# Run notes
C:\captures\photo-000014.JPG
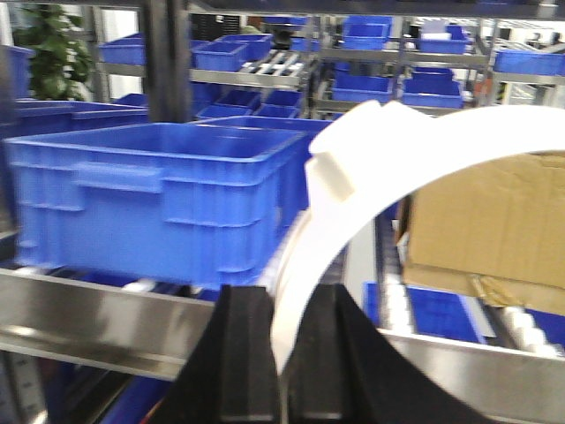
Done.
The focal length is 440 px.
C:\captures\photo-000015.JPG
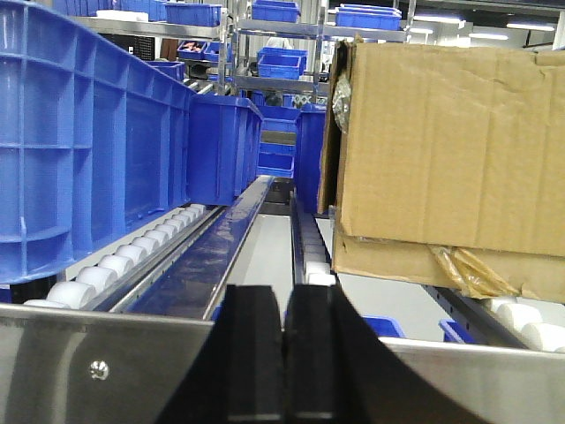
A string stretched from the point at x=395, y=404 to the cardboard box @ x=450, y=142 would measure 302 mm.
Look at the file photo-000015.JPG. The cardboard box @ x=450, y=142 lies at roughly 338 mm from the camera.
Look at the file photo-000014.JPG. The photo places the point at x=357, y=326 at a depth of 92 mm.
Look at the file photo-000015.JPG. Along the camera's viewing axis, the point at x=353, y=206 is 351 mm out.
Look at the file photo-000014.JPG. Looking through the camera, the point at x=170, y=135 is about 944 mm away.
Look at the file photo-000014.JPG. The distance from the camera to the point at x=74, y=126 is 1092 mm.
